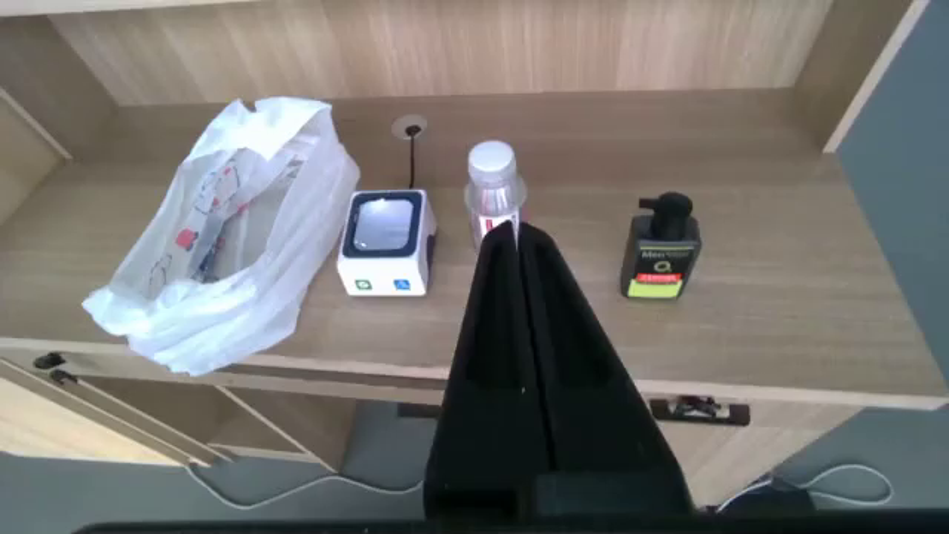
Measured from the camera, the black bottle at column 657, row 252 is 18 inches away.
